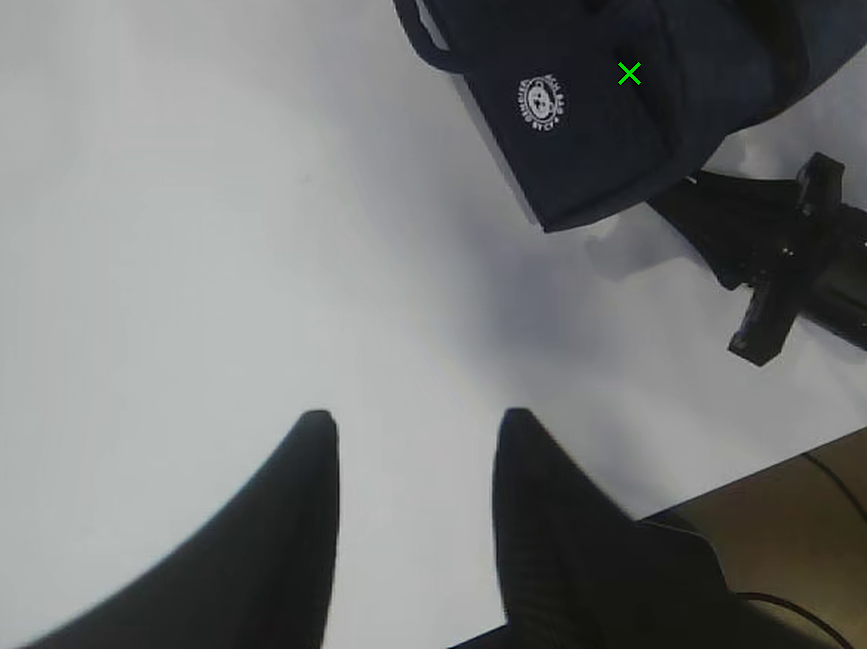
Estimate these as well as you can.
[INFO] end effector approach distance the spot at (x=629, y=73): 26.7 cm
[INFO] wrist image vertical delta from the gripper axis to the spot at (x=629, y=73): up: 3.7 cm
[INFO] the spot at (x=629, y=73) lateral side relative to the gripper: right
